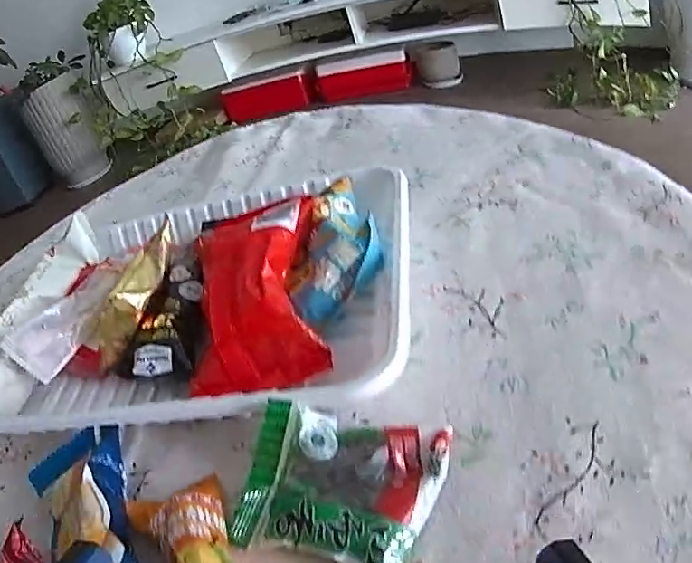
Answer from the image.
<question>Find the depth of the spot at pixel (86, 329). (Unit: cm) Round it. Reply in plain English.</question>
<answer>I'd say 29 centimeters.</answer>
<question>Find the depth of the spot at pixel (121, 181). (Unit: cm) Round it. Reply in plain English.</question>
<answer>I'd say 206 centimeters.</answer>
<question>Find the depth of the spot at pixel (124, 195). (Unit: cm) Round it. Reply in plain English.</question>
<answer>I'd say 55 centimeters.</answer>
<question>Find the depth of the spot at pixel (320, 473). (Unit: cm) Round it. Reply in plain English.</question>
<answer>I'd say 20 centimeters.</answer>
